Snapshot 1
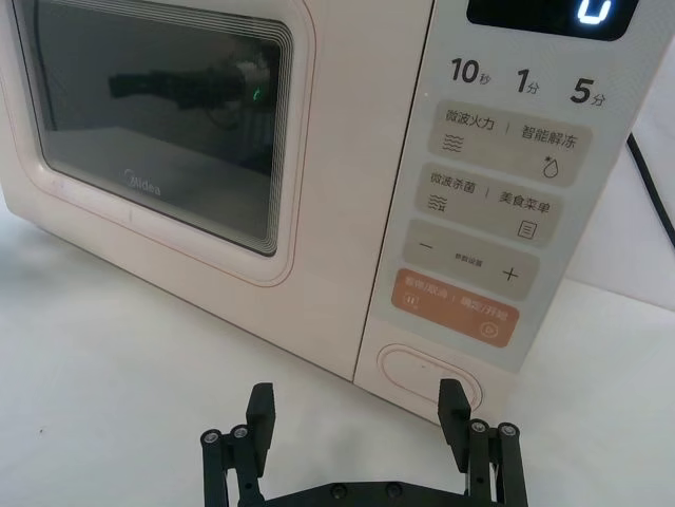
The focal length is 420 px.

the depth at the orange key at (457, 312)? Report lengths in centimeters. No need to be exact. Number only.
20
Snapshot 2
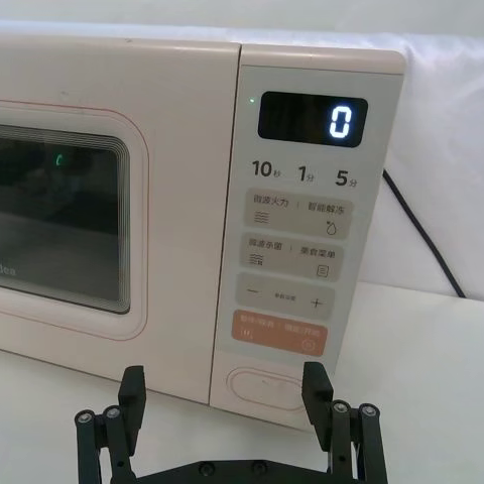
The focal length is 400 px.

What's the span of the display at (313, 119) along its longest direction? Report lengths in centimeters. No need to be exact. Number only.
5
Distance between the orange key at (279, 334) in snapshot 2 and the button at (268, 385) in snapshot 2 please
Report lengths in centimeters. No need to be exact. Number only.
4
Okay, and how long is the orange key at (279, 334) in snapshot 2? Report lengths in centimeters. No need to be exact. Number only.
6
